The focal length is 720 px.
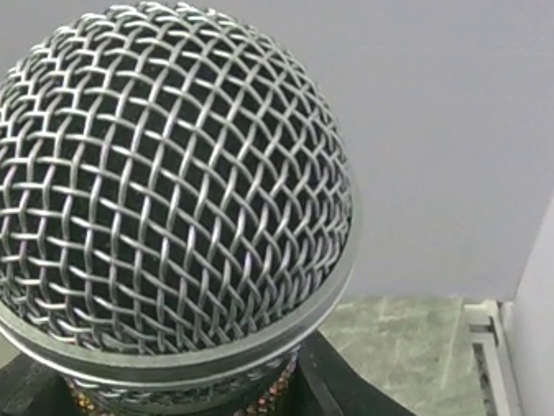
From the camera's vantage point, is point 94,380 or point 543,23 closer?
point 94,380

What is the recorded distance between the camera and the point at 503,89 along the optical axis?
0.474 metres

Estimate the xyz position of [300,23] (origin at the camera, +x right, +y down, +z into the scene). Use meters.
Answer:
(0.013, -0.112, 0.445)

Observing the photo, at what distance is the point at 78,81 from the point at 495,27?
0.406 metres

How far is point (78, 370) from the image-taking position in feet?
0.274

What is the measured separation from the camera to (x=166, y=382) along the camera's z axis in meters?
0.084

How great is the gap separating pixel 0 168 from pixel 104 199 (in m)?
0.014

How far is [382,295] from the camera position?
0.613 m

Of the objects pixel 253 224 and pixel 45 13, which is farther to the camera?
pixel 45 13

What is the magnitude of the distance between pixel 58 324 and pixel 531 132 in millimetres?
465

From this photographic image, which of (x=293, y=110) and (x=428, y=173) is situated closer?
(x=293, y=110)

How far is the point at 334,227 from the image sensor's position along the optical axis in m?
0.088

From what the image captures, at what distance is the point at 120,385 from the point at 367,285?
53.4cm

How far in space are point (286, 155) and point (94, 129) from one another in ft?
0.072

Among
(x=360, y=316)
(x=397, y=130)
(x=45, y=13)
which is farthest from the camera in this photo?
(x=360, y=316)

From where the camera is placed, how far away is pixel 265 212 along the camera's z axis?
8.1cm

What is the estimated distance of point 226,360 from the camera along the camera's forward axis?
0.273 ft

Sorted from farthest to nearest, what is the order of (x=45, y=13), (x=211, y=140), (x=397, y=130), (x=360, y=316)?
1. (x=360, y=316)
2. (x=397, y=130)
3. (x=45, y=13)
4. (x=211, y=140)

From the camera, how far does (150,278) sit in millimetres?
78

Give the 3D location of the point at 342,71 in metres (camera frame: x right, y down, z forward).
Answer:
(0.041, -0.087, 0.467)

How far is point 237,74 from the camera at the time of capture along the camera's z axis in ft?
0.273

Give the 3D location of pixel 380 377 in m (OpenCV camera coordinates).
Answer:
(0.079, 0.132, 0.556)
